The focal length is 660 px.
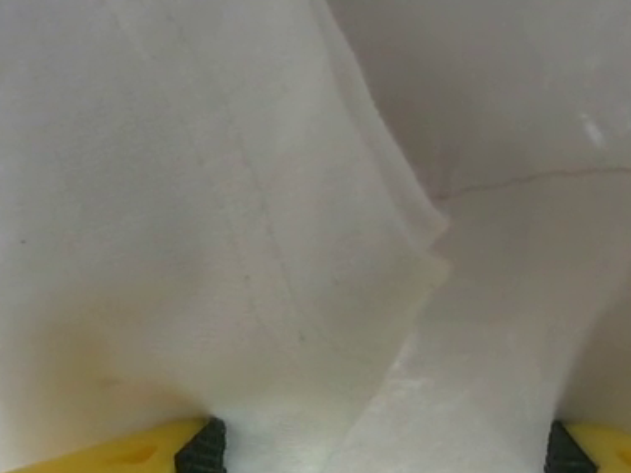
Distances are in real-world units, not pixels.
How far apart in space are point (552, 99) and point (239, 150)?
1.36 inches

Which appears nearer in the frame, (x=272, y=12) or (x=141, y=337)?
(x=272, y=12)

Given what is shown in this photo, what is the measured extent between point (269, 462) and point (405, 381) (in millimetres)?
24

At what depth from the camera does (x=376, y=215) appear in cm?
7.6

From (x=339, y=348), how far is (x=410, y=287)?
0.01 meters

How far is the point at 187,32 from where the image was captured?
0.07 meters

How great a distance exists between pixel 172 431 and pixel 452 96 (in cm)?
5.6

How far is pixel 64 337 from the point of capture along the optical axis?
90mm

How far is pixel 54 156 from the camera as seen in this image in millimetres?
78

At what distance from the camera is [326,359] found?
87 mm

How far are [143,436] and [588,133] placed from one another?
0.215ft

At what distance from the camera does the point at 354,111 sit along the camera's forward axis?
71 millimetres

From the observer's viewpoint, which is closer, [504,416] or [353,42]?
[353,42]

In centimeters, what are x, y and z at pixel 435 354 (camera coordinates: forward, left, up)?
(8.4, -1.6, -1.5)

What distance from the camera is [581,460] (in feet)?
0.26

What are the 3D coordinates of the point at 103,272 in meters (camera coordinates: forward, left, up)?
(0.084, 0.026, -0.004)

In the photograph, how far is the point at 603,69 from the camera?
0.214 ft

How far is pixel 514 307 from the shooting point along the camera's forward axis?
0.262ft

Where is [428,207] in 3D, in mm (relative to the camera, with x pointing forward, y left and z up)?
(75, -13, 3)
